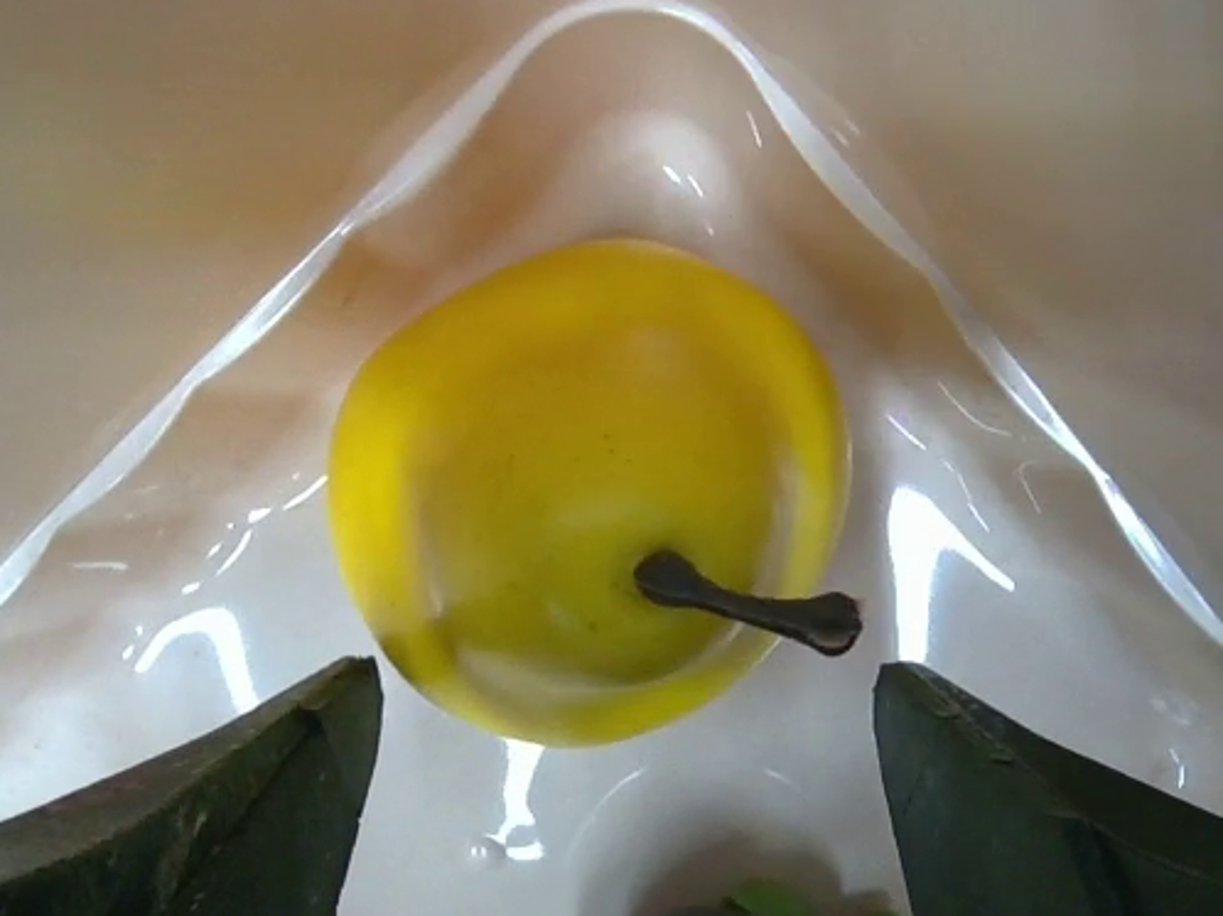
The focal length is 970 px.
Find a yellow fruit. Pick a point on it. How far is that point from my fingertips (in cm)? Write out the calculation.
Where the fingertips would meet: at (628, 681), depth ~ 14.9 cm
Yellow fruit: at (607, 406), depth ~ 13.5 cm
Ahead = object depth - fingertip depth = 13.5 - 14.9 = -1.4 cm
Right of the fingertips ~ -0.3 cm
Down from the fingertips ~ -4.0 cm
Distance = sqrt(ahead**2 + right**2 + down**2) = sqrt((-1.4)**2 + (-0.3)**2 + (-4.0)**2) = 4.2 cm
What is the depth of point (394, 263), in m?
0.17
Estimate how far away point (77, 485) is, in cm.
18.0
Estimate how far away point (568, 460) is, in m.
0.13
